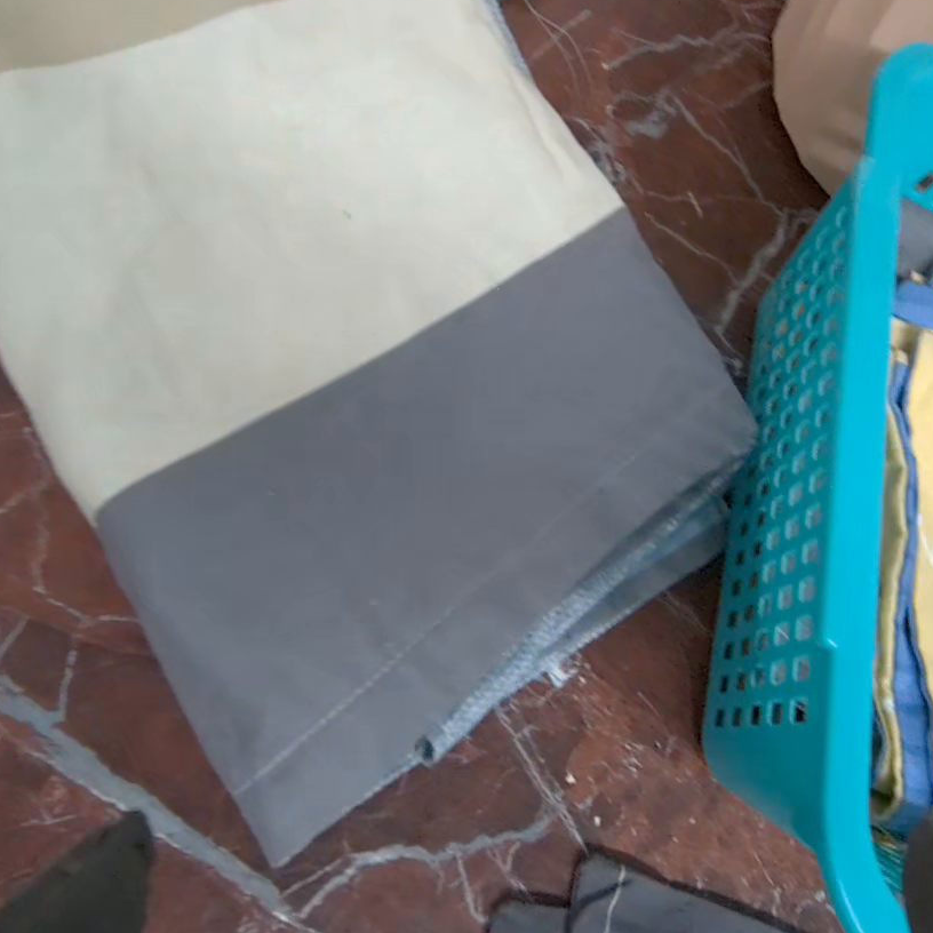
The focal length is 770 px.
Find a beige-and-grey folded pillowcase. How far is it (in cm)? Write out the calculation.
Location: (258, 278)
Edges: (28, 414), (547, 101)
Size in pixels = sqrt((547 - 28)**2 + (414 - 101)**2) = 606 px
Real size ~ 19.5 cm
Depth = focal length * real size / size in pixels = 770 * 19.5 / 606 = 24.8 cm
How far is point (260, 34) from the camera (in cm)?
24.8
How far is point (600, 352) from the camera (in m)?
0.268
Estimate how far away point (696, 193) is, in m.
0.349
